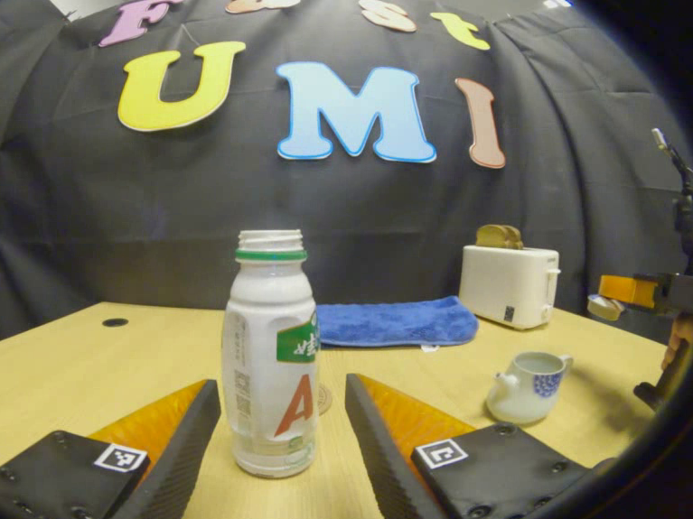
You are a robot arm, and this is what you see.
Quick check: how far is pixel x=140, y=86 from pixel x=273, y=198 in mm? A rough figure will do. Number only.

538

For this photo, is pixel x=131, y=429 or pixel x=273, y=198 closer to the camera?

pixel x=131, y=429

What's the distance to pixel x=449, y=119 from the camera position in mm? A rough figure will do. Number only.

658

